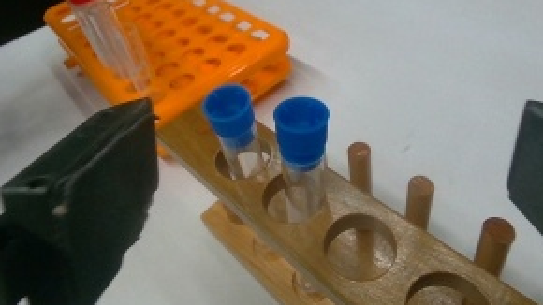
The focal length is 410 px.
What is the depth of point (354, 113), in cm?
29.4
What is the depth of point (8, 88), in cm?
39.7
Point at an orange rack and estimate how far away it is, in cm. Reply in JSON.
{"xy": [210, 45], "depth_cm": 30.9}
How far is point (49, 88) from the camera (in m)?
0.384
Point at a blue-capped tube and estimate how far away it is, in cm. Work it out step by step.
Location: (302, 111)
Endpoints: (281, 159), (324, 159)
Size in the image = 324 - 281 = 43 px
Actual size ~ 1.3 cm
Distance = focal length * actual size / size in the image = 410 * 1.3 / 43 = 12.4 cm
